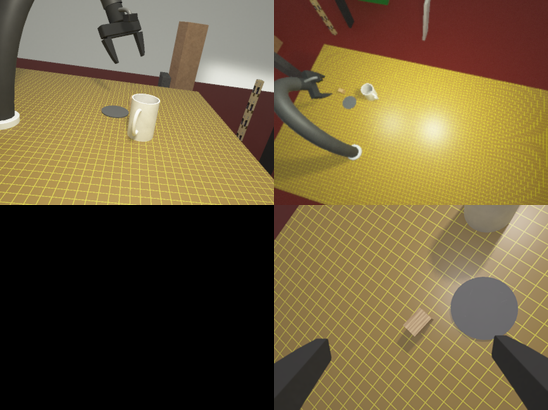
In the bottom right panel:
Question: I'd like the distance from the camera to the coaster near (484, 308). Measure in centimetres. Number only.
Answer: 27.9

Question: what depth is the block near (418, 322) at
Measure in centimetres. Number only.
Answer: 26.6

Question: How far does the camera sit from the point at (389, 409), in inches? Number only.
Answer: 11.7

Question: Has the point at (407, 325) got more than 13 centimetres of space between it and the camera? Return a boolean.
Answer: True

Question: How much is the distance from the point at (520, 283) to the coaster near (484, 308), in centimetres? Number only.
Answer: 6.4

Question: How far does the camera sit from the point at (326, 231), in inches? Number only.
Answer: 14.2

